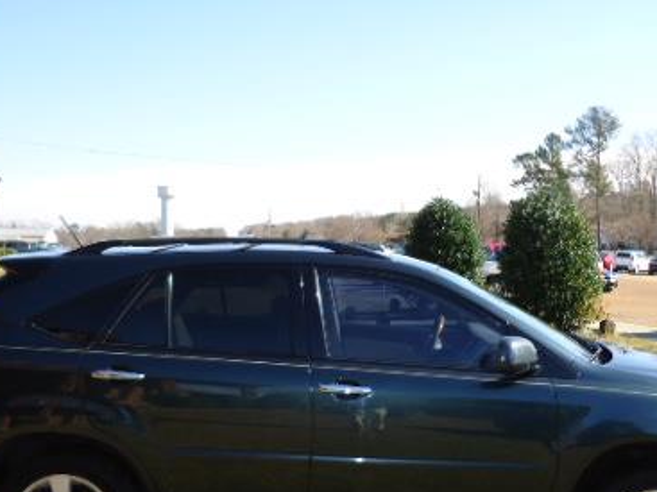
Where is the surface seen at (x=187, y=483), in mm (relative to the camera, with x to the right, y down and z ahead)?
(-652, 1102, 3639)

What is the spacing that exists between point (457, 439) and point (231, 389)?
3.46ft

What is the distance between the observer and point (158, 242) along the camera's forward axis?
437 cm

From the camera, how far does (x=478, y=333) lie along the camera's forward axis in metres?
3.78

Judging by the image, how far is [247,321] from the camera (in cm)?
380

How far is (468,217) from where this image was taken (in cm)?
1552

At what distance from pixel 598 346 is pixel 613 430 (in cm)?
95

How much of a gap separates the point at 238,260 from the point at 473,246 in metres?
11.5

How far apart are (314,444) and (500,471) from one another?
86 centimetres

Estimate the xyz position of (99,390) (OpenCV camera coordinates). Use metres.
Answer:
(-1.05, 0.67, 3.66)

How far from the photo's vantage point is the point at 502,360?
3526mm

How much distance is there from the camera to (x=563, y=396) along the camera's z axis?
11.8ft

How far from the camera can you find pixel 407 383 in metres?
3.61

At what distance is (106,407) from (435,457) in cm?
152

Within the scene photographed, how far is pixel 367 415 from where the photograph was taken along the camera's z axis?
3.57m

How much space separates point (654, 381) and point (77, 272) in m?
2.84

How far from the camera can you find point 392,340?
150 inches

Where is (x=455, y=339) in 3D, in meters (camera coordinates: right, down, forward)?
(0.61, 0.45, 3.77)

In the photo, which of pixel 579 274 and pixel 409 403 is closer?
pixel 409 403
